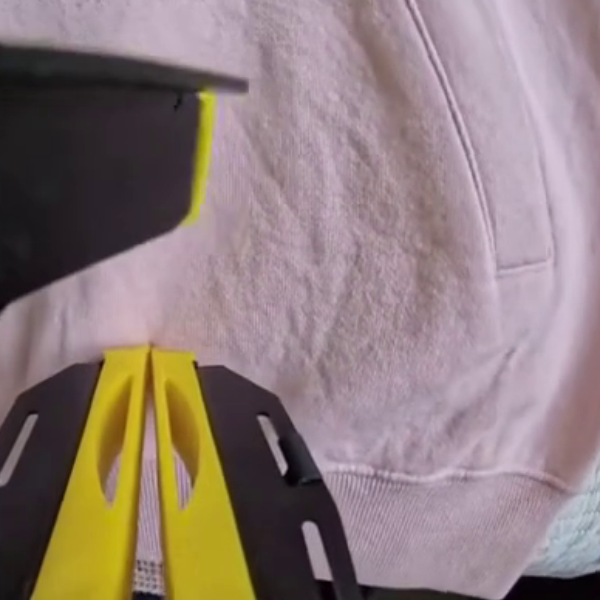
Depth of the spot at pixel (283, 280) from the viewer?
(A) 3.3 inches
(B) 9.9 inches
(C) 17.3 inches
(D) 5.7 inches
D
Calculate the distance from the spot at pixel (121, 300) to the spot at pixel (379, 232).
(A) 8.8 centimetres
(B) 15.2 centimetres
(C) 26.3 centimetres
A
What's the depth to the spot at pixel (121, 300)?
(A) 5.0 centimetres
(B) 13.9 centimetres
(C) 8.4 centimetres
B
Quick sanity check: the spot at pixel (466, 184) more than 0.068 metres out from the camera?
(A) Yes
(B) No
A
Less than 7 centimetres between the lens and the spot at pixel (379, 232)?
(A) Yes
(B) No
B
